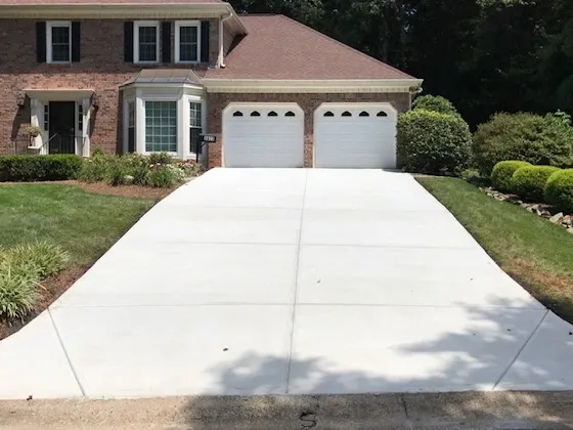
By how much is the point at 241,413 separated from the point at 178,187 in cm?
1124

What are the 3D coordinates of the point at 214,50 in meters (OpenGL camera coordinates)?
(-2.50, 5.69, -22.19)

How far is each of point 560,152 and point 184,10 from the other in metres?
13.0

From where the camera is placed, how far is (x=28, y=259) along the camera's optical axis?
7.87 meters

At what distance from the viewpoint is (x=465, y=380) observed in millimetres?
5185

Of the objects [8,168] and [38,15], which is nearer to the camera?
[8,168]

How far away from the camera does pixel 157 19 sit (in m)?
22.1

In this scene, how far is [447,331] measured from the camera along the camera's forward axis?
21.0 ft

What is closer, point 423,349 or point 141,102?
point 423,349

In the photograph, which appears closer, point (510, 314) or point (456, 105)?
point (510, 314)

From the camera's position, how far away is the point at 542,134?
16.5m

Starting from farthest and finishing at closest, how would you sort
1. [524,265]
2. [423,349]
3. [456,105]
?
1. [456,105]
2. [524,265]
3. [423,349]

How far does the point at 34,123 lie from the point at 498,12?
891 inches

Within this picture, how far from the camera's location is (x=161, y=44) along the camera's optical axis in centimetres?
2217

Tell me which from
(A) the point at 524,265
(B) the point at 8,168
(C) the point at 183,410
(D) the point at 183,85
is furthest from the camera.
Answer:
(D) the point at 183,85

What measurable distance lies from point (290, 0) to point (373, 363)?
106 feet

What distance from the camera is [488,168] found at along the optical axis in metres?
17.3

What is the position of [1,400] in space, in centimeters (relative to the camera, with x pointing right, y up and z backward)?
(-217, -141, -490)

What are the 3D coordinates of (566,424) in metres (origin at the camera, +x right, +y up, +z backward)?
(1.96, -1.47, -4.47)

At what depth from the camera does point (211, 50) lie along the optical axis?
2218cm

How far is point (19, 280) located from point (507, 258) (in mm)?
6443

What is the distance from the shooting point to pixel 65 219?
1110cm

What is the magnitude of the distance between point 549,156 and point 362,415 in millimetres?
13324
